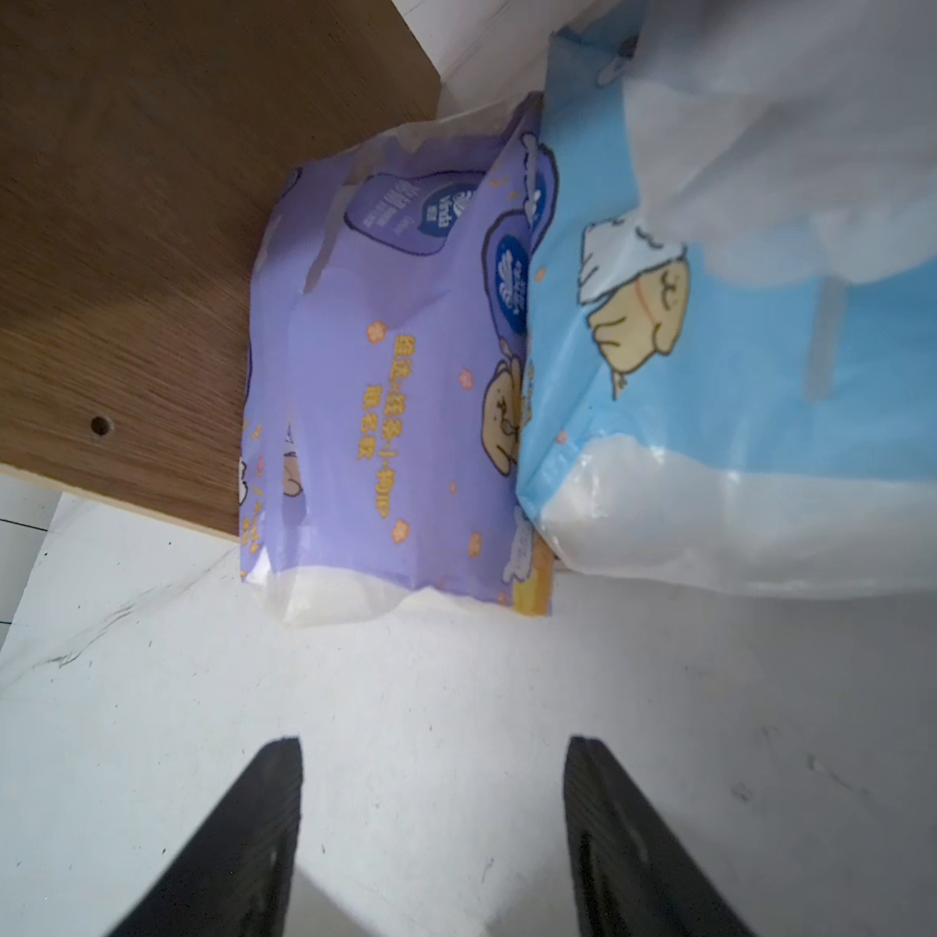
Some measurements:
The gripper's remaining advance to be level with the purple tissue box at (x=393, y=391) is 7.4 centimeters.
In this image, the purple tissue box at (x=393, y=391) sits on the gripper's left.
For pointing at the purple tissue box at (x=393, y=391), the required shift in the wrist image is up.
